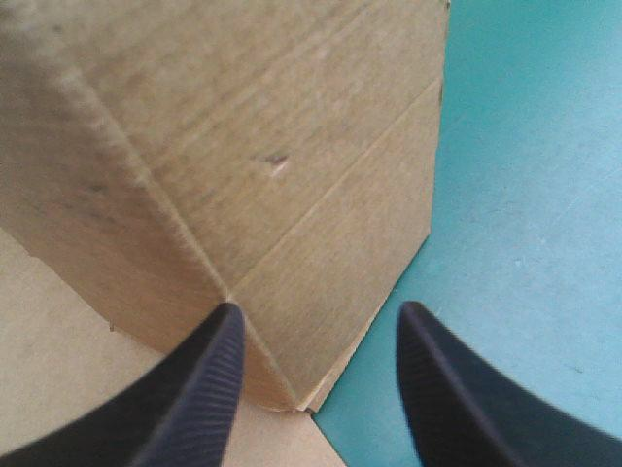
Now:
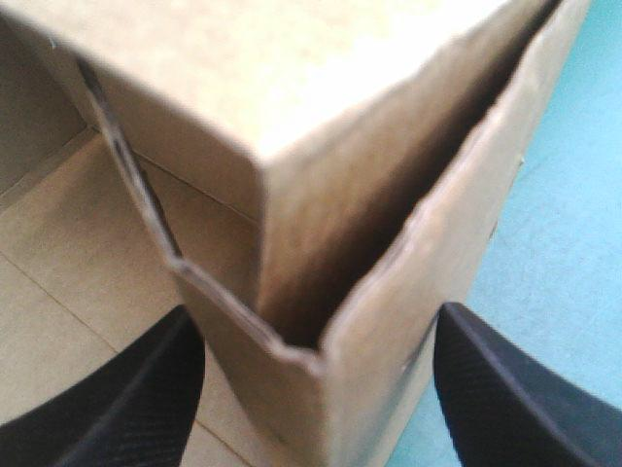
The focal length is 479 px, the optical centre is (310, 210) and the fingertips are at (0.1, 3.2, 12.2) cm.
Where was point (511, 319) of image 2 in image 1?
[487, 212]
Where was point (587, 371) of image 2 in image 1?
[562, 253]
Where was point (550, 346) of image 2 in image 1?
[527, 235]
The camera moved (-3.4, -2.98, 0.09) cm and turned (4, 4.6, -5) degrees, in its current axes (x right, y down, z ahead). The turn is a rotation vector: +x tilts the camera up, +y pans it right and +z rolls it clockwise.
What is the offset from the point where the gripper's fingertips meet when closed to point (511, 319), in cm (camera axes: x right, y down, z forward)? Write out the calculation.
Same point in image 1: (487, 212)
Lens distortion: small
Without the rotation = (487, 212) rotated by (-4, -4.6, 5) degrees = (443, 258)
Disparity in x = 443 - 511 = -68 px
Pixels from centre = 443 - 310 = 133 px
Depth = (focal length · move right - pixels from centre · move ahead) / disparity = (479 · (-3.4) - 133 · 0.09) / (-68) = (-1628.6 - 11.97) / (-68) = -1640.57 / (-68) = 24.1 cm
Right of the camera = (x - centre x) · depth / focal length = (511 - 310) · 24.1 / 479 = 10.1 cm
Down from the camera = (y - centre y) · depth / focal length = (319 - 210) · 24.1 / 479 = 5.5 cm
From the fingertips = (right, down, depth) - fingertips = (10.1, 5.5, 24.1) - (0.1, 3.2, 12.2) = (10.0, 2.3, 11.9) cm
Is that point where the fingertips would close? no
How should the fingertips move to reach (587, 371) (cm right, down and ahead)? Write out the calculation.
Same point in image 1: (562, 253)
Lens distortion: small
Without the rotation = (562, 253) rotated by (-4, -4.6, 5) degrees = (511, 304)
Disparity in x = 511 - 587 = -76 px
Pixels from centre = 511 - 310 = 201 px
Depth = (focal length · move right - pixels from centre · move ahead) / disparity = (479 · (-3.4) - 201 · 0.09) / (-76) = (-1628.6 - 18.09) / (-76) = -1646.69 / (-76) = 21.7 cm
Right of the camera ≈ 12.4 cm
Down from the camera ≈ 7.2 cm
From the fingertips = (right, down, depth) - fingertips = (12.4, 7.2, 21.7) - (0.1, 3.2, 12.2) = (12.3, 4.0, 9.5) cm
Is that point where the fingertips would close? no
